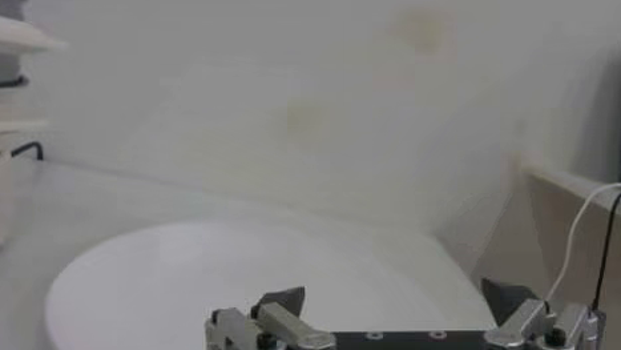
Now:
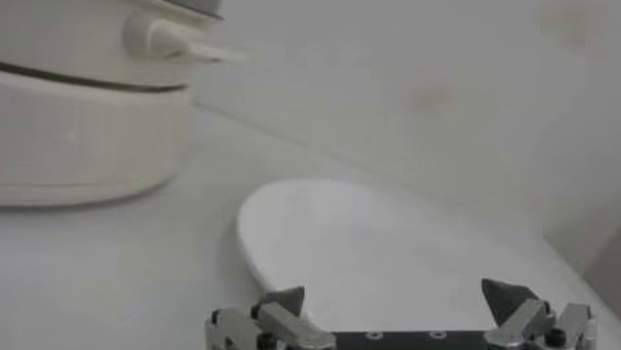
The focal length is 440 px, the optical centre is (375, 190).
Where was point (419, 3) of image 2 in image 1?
[269, 31]
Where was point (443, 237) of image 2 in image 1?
[311, 256]
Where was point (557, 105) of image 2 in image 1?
[419, 109]
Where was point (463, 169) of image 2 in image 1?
[344, 182]
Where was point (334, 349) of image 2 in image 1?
on the gripper
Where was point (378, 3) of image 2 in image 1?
[228, 36]
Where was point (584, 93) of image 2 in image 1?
[441, 95]
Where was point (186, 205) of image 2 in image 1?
[18, 276]
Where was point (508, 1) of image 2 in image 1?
[354, 20]
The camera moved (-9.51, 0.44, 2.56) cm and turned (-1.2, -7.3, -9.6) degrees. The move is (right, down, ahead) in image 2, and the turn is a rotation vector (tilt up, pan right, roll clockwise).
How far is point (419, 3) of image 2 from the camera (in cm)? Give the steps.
In image 1: (269, 31)
Lens distortion: small
Corrected for the turn = (269, 31) rotated by (1.2, 7.3, 9.6) degrees = (354, 13)
Shift in x = 354 − 419 = -65 px
Pixels from centre = 354 − 375 = -21 px
Depth = (focal length × move right − pixels from centre × move ahead) ÷ shift = (440 × (-9.51) − (-21) × 2.56) ÷ (-65) = (-4184.4 − (-53.76)) ÷ (-65) = -4130.64 ÷ (-65) = 63.5 cm
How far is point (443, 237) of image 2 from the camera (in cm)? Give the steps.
In image 1: (311, 256)
Lens distortion: small
Corrected for the turn = (311, 256) rotated by (1.2, 7.3, 9.6) degrees = (358, 239)
Shift in x = 358 − 443 = -85 px
Pixels from centre = 358 − 375 = -17 px
Depth = (focal length × move right − pixels from centre × move ahead) ÷ shift = (440 × (-9.51) − (-17) × 2.56) ÷ (-85) = (-4184.4 − (-43.52)) ÷ (-85) = -4140.88 ÷ (-85) = 48.7 cm
